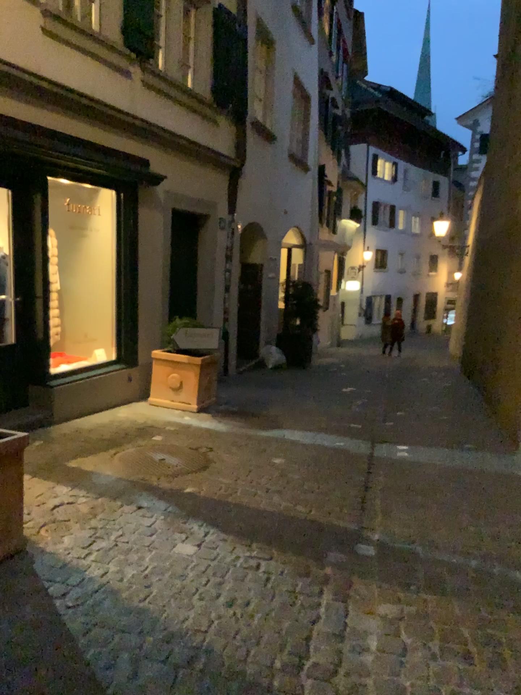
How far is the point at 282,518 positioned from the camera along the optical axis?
3285mm

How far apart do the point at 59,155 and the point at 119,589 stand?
11.5 feet

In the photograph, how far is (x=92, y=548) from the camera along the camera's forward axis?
274 centimetres

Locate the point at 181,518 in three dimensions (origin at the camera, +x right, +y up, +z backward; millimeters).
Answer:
(-426, -981, -3186)

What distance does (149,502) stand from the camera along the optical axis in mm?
3367

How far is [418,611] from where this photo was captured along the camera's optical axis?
2.42m

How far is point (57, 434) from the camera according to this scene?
4.55 meters

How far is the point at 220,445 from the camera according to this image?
15.2ft

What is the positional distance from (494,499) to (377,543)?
1134 millimetres

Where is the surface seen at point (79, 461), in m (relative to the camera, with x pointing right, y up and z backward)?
(-1.23, -0.83, -3.96)

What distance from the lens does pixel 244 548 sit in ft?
9.51

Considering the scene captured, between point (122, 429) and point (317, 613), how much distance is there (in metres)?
2.85

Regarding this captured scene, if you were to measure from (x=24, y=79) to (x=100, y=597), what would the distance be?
3725 mm

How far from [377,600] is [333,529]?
70 cm

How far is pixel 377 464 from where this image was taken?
4410mm

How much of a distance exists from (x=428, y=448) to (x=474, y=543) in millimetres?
1825

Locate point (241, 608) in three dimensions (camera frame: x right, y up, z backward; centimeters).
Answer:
(-7, -109, -237)

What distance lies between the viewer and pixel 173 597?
2.40 metres
